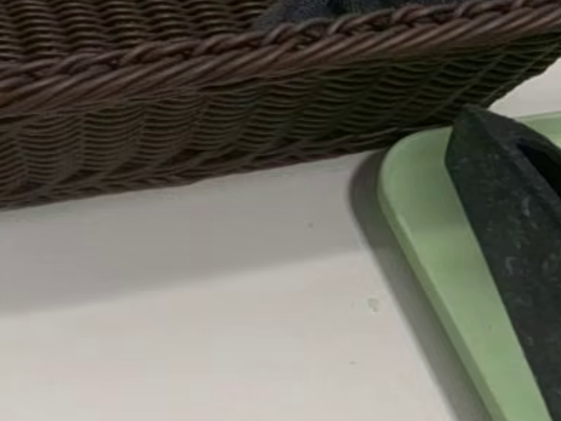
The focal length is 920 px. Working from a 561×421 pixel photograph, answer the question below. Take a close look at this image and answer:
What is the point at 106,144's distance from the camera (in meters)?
0.33

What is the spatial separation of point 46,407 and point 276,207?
0.13 m

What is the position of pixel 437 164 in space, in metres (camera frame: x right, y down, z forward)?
(0.060, -0.019, 0.406)

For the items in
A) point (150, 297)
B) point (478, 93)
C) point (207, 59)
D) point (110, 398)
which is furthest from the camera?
point (478, 93)

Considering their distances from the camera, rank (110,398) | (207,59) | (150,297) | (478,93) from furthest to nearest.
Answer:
(478,93) → (150,297) → (110,398) → (207,59)

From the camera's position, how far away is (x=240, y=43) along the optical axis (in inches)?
11.48

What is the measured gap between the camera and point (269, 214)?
0.38m

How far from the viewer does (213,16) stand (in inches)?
17.29

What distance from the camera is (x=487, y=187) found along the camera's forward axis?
123mm

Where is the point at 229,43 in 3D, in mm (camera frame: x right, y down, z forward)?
(-16, -52, 290)

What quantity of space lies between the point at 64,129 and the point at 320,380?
4.88 inches

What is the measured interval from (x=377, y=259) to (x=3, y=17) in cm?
19.9

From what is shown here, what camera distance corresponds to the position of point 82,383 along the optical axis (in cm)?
31.7

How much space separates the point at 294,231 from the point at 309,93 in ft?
0.20

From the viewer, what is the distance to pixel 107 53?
27.9 centimetres

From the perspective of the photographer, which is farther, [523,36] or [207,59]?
[523,36]

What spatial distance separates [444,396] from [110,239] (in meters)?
0.13

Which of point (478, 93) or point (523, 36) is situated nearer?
point (523, 36)

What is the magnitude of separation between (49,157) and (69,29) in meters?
0.11

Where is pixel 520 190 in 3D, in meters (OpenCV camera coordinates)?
(0.026, -0.002, 0.114)

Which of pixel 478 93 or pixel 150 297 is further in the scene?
pixel 478 93

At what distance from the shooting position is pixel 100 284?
0.34 metres

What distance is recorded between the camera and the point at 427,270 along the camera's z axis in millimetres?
358
